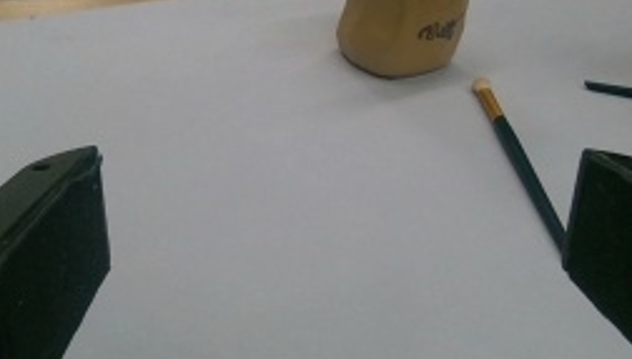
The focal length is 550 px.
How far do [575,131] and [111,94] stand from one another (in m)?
0.273

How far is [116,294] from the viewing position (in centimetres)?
19.5

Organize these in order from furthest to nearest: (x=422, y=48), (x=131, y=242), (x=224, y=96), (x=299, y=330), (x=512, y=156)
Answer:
(x=422, y=48) → (x=224, y=96) → (x=512, y=156) → (x=131, y=242) → (x=299, y=330)

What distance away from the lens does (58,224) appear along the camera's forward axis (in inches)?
3.15

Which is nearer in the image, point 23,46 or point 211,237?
point 211,237

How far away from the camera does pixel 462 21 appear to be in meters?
0.363

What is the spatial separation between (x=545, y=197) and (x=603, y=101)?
14.2cm

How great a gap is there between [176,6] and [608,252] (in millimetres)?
395

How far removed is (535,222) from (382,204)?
0.233 ft

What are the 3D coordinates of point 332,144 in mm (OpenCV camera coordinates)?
(8, -19, 291)

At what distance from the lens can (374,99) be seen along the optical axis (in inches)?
13.25

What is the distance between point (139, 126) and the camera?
28.1cm

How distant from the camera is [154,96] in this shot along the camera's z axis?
308 mm

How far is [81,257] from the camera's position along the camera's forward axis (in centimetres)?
8.8

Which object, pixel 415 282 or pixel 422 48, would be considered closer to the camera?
pixel 415 282

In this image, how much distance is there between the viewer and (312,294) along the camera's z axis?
208 mm

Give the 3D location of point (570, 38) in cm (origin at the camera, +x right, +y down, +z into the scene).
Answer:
(20.6, -11.5, 45.3)

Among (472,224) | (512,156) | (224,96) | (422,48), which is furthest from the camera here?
(422,48)

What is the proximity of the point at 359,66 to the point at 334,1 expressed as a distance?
130 millimetres

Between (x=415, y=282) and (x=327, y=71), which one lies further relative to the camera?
(x=327, y=71)

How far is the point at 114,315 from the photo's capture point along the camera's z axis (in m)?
0.189

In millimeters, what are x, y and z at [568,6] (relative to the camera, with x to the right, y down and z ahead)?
(234, -161, 517)

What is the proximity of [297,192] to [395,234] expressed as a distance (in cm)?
4.9
